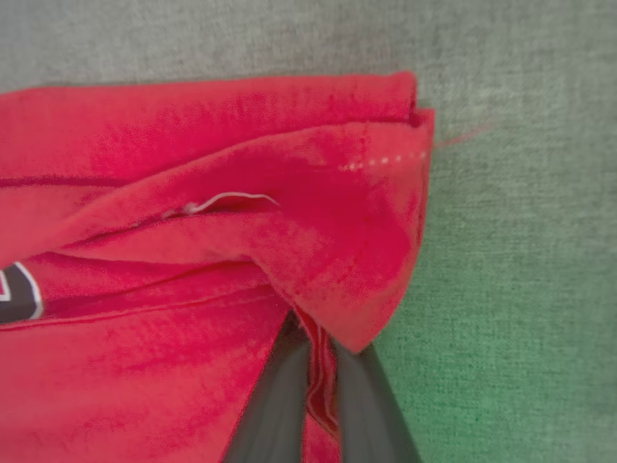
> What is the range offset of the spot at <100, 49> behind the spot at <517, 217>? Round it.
It's 0.02 metres farther away.
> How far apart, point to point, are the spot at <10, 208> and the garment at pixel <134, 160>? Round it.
Roughly 0.06 metres.
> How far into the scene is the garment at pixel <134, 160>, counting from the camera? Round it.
That's 0.10 metres.
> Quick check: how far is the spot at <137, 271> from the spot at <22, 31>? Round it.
It's about 0.09 metres.
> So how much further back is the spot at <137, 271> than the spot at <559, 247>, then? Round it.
By about 0.03 metres.
